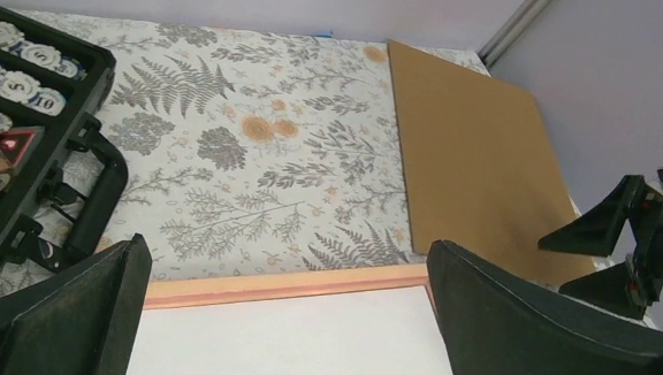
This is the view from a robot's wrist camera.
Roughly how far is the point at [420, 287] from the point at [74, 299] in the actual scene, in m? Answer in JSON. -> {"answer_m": 0.51}
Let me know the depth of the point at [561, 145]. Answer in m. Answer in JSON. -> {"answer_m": 0.89}
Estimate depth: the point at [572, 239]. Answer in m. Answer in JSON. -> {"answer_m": 0.55}
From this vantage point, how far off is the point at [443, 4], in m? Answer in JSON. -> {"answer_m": 0.82}
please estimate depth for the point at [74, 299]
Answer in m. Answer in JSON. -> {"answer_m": 0.10}
